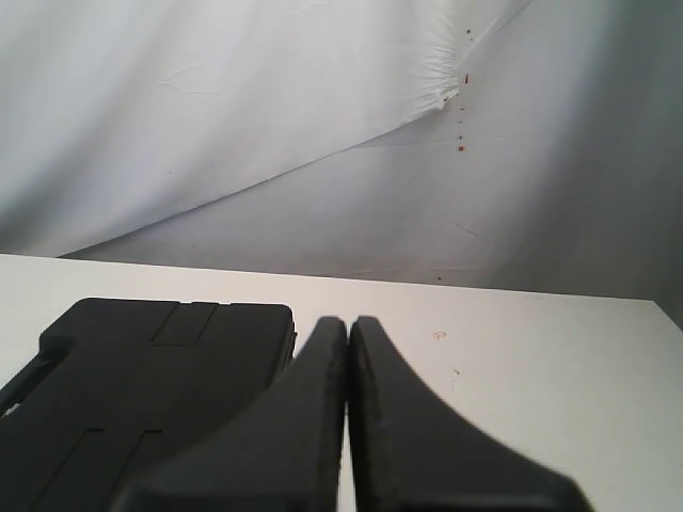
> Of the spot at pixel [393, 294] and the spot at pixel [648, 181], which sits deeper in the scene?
the spot at pixel [648, 181]
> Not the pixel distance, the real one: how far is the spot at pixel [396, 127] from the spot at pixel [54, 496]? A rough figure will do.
70 centimetres
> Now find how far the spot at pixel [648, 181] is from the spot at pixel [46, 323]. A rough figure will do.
90 centimetres
